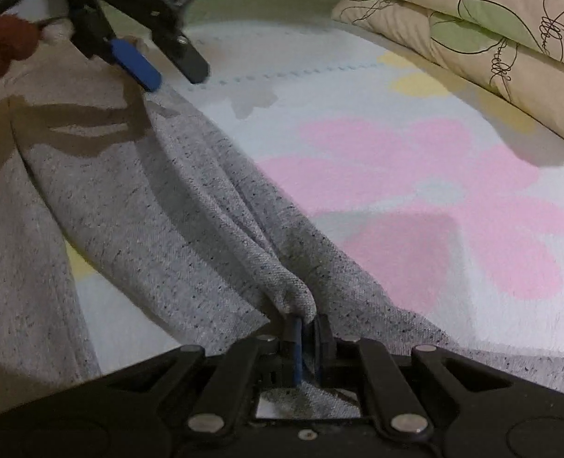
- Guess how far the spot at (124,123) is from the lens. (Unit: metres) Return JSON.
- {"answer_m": 0.242}
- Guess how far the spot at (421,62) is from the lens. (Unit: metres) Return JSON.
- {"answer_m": 0.430}
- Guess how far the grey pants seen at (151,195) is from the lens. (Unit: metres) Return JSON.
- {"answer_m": 0.195}
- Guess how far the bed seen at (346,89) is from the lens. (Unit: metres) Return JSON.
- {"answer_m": 0.355}
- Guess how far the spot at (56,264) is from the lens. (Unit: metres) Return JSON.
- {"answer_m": 0.166}
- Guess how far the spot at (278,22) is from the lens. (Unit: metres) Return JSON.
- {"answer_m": 0.548}
